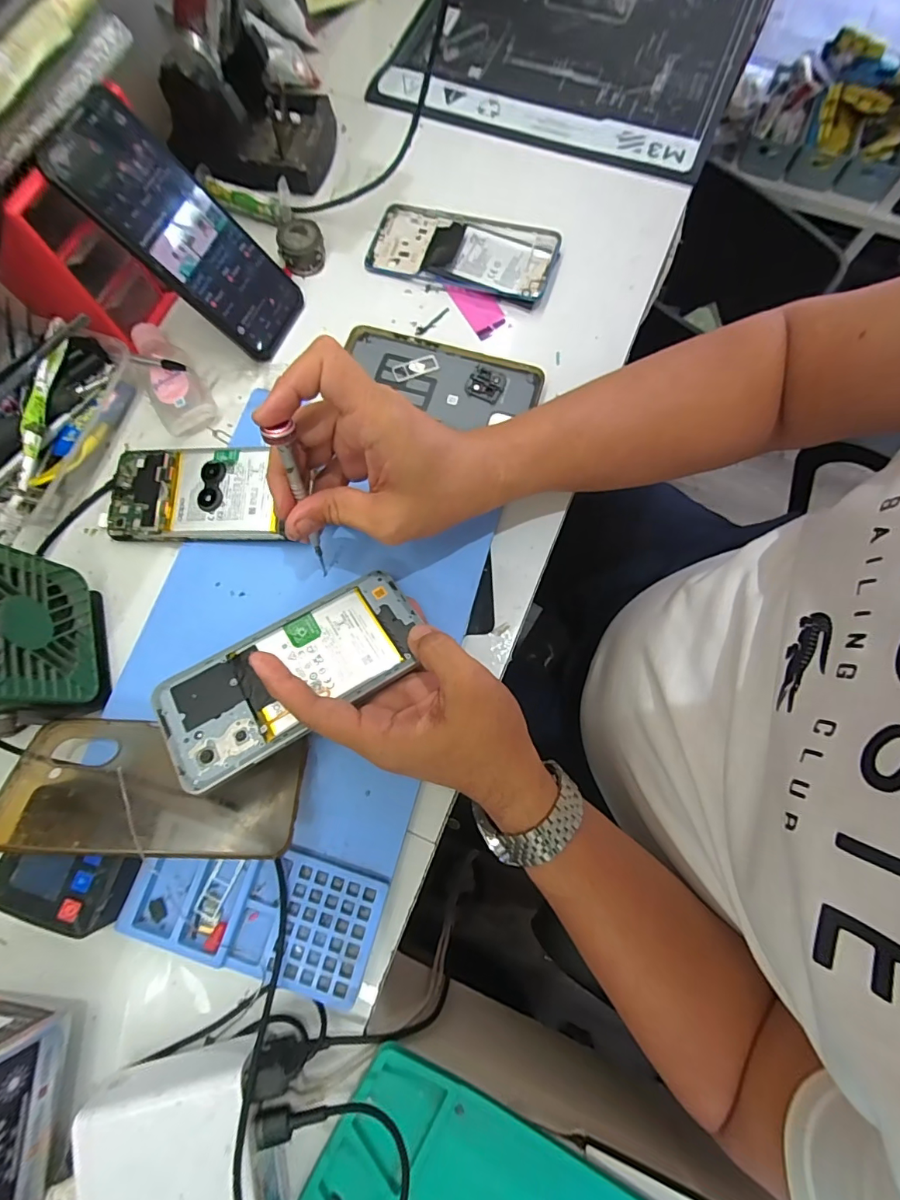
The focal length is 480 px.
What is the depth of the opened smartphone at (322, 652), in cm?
29.9
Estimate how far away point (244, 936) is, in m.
0.289
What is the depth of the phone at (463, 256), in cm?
42.9
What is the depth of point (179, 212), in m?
0.359
